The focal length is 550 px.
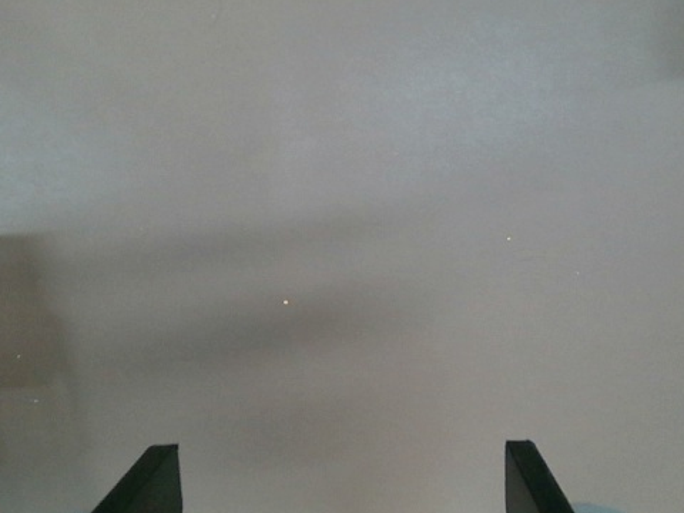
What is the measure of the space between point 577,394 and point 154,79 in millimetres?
558

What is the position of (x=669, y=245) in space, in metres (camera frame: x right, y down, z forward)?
(0.339, -0.011, 0.547)

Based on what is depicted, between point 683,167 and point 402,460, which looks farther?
point 402,460

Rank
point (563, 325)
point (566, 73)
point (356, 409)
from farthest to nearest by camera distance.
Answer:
1. point (356, 409)
2. point (563, 325)
3. point (566, 73)

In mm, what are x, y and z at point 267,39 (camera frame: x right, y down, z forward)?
(-74, -218, 554)

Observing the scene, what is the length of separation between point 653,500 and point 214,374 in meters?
0.515

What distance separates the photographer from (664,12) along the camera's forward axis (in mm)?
507

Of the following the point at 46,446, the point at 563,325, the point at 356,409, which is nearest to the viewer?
the point at 563,325

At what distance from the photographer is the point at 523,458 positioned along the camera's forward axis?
140 mm

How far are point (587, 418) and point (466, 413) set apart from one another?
133 millimetres

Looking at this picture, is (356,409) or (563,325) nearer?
(563,325)

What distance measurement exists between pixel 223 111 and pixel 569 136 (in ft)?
1.157

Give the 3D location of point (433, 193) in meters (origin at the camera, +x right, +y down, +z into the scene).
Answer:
(0.095, -0.065, 0.564)

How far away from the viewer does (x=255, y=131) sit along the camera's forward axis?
0.572m

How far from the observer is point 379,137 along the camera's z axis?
560 mm

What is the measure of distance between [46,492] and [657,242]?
744 millimetres

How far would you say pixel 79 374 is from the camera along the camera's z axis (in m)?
0.640

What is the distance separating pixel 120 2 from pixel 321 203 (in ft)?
0.928

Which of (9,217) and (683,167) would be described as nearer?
(683,167)

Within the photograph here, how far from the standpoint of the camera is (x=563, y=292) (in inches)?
22.34

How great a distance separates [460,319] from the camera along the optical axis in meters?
0.585

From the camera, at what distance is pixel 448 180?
0.560 m

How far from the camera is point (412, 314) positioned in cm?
58.9
